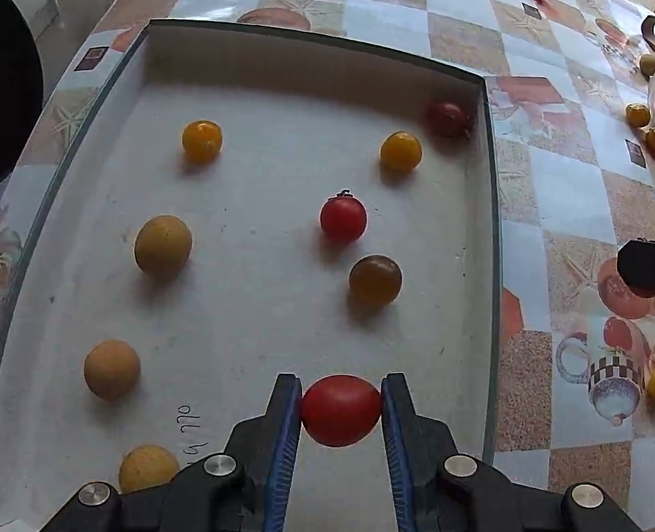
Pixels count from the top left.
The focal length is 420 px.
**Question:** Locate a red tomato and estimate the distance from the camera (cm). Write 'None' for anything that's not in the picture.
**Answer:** (341, 410), 11 cm

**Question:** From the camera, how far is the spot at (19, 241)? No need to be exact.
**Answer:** Looks like 19 cm.

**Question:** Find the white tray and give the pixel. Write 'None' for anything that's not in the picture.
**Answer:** (493, 221)

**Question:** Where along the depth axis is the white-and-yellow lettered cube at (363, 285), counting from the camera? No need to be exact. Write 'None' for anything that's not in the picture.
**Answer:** None

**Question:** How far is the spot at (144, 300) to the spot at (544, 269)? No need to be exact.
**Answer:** Straight line: 21 cm.

